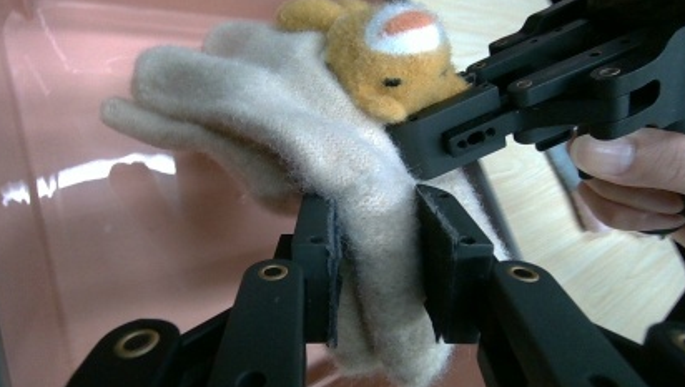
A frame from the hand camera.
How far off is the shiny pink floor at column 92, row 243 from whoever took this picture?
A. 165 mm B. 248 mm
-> A.
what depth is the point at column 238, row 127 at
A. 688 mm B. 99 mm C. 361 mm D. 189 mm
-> B.
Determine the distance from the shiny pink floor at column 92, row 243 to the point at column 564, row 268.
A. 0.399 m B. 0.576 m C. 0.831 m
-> A.
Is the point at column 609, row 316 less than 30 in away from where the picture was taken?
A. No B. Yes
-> B.
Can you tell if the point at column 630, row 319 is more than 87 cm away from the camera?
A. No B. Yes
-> A.
